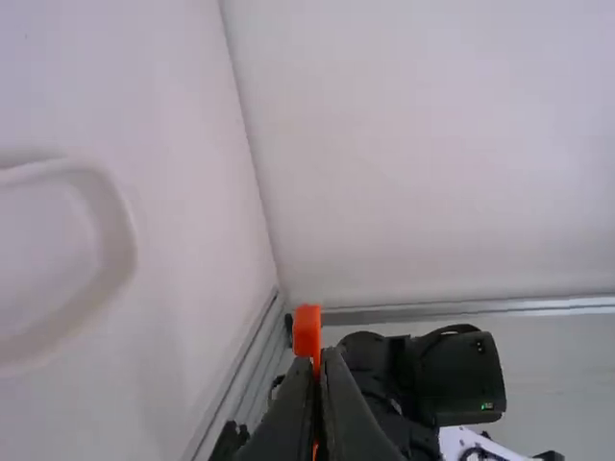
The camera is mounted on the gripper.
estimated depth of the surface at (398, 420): 21.3 cm.
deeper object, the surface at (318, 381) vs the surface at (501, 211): The surface at (501, 211).
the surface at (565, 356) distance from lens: 93.2 cm.
